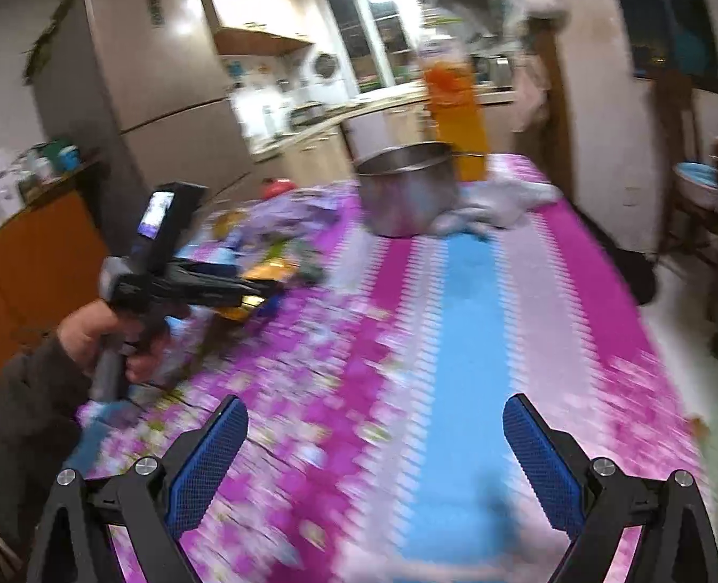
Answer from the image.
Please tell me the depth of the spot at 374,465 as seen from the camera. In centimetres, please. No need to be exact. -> The camera is 18 centimetres from the spot at 374,465.
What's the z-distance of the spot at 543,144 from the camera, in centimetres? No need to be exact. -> 125 centimetres, roughly.
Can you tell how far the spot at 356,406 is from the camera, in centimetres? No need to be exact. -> It's roughly 22 centimetres from the lens.
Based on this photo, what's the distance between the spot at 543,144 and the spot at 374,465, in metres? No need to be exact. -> Estimated: 1.58 metres.
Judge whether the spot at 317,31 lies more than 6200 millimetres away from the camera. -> no
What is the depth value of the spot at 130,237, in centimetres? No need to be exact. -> 91 centimetres.
